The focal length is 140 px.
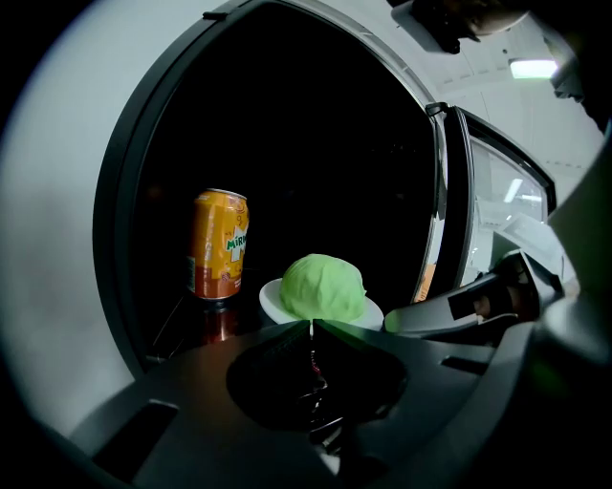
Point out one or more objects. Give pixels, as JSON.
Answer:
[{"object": "orange soda can", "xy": [219, 244]}, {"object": "pale green cabbage", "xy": [322, 287]}, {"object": "white plate", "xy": [273, 297]}, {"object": "open door", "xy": [498, 191]}, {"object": "dark fridge", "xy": [316, 134]}]

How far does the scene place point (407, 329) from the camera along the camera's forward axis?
0.102m
